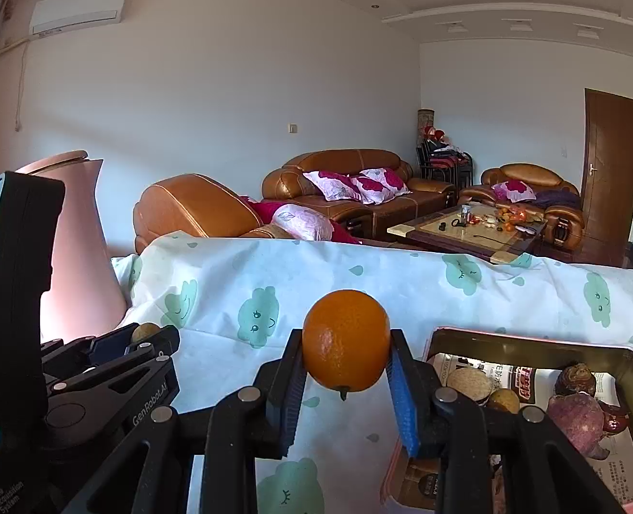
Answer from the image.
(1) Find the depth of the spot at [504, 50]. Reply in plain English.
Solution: Along the camera's viewing axis, the spot at [504, 50] is 2.84 metres out.
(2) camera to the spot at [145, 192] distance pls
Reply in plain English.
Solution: The spot at [145, 192] has a depth from the camera of 1.40 metres.
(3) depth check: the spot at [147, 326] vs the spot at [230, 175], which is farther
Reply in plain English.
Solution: As for the spot at [147, 326] and the spot at [230, 175], the farther away is the spot at [230, 175].
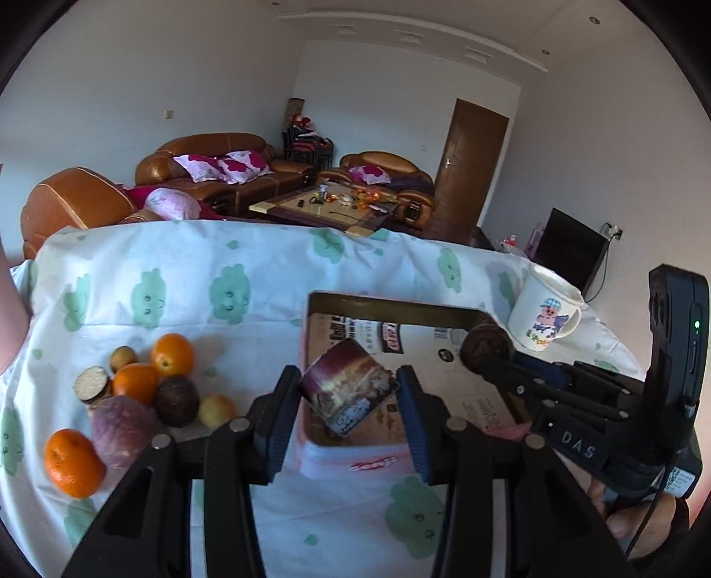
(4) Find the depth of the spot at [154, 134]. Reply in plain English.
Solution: Along the camera's viewing axis, the spot at [154, 134] is 1.67 metres out.
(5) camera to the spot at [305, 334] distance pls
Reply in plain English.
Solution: The spot at [305, 334] has a depth from the camera of 0.19 metres.
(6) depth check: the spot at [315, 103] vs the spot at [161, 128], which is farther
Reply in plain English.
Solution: As for the spot at [315, 103] and the spot at [161, 128], the farther away is the spot at [315, 103].
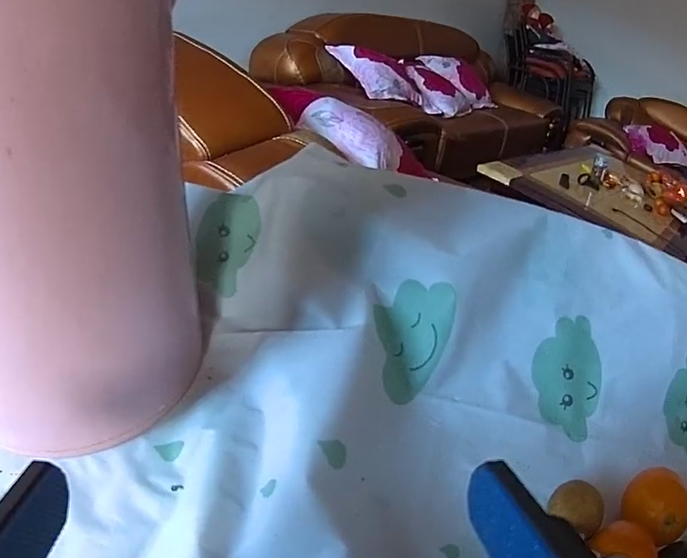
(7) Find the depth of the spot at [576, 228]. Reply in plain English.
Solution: Along the camera's viewing axis, the spot at [576, 228] is 0.27 metres out.
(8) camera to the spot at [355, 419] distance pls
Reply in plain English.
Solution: The spot at [355, 419] has a depth from the camera of 0.19 metres.
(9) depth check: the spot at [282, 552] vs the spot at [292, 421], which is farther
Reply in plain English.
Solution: As for the spot at [282, 552] and the spot at [292, 421], the farther away is the spot at [292, 421].
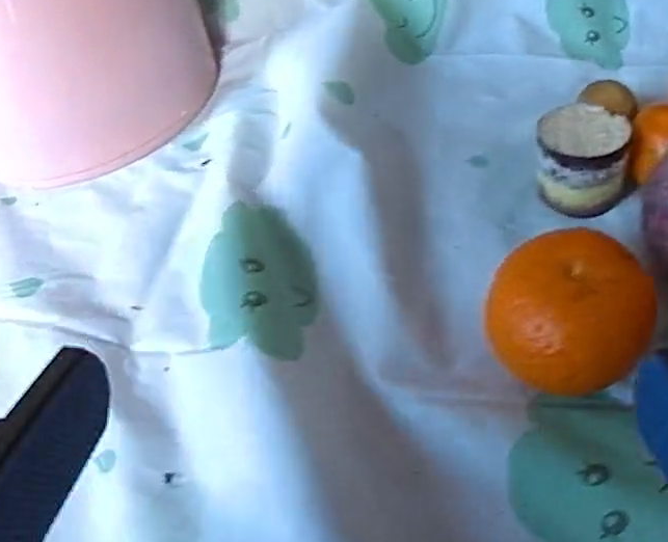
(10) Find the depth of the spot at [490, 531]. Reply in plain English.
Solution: Along the camera's viewing axis, the spot at [490, 531] is 0.14 metres out.
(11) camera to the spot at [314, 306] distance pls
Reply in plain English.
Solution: The spot at [314, 306] has a depth from the camera of 0.20 metres.
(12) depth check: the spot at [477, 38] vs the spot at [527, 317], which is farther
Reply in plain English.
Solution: As for the spot at [477, 38] and the spot at [527, 317], the farther away is the spot at [477, 38].
